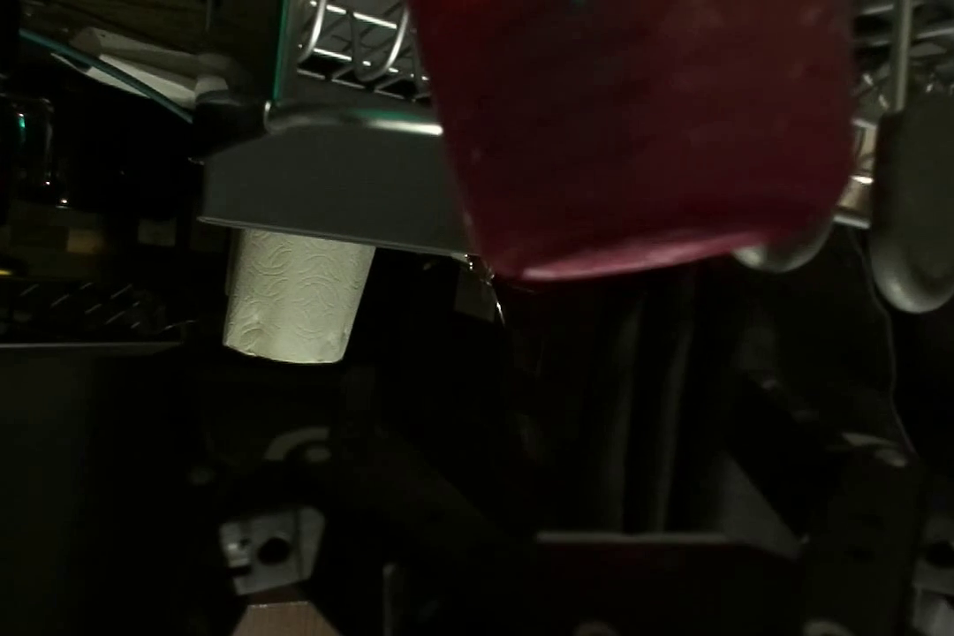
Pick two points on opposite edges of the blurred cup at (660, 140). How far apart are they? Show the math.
Actual size: about 5.7 cm
Edges: (445, 140), (851, 140)
Apparent size = 851 - 445 = 406 px
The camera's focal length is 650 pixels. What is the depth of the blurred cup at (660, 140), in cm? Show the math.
Depth = focal length * actual size / apparent size = 650 * 5.7 / 406 = 9.1 cm
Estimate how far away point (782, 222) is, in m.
0.088
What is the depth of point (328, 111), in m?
0.163
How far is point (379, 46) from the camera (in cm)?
37.3
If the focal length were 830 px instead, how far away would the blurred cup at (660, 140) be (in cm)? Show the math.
Depth = focal length * actual size / apparent size = 830 * 5.7 / 406 = 11.7 cm
